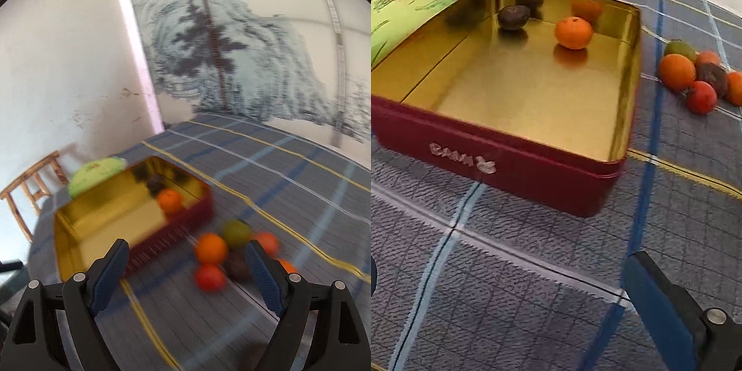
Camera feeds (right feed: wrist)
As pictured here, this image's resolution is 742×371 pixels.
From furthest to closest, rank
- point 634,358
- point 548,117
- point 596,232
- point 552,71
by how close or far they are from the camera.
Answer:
point 552,71
point 548,117
point 596,232
point 634,358

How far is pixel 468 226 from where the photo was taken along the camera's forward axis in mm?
166

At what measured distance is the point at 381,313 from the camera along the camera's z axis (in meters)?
0.130

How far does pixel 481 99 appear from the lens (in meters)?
0.225

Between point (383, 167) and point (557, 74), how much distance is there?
17.0 cm

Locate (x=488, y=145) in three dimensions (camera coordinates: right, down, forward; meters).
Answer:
(-0.034, -0.021, 0.146)

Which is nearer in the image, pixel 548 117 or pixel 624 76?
pixel 548 117

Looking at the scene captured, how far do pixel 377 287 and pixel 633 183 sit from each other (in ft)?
0.576

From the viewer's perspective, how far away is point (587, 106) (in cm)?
23.7

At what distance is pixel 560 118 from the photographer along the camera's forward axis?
0.736ft

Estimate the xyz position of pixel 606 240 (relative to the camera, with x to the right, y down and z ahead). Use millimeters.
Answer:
(31, 33, 174)

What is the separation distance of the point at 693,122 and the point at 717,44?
0.770 feet

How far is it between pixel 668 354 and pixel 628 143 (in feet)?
0.348

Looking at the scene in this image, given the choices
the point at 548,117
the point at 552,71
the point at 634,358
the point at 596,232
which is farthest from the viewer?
the point at 552,71

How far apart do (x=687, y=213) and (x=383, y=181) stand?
8.24 inches

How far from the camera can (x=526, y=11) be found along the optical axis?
0.281 meters

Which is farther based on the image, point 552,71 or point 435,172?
point 552,71

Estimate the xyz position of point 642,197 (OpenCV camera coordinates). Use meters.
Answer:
(0.059, 0.009, 0.195)

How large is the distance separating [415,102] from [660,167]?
0.200m

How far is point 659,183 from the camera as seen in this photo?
8.00 inches

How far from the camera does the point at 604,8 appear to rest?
281 mm

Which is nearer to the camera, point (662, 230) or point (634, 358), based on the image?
point (634, 358)

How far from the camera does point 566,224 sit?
17.5 cm
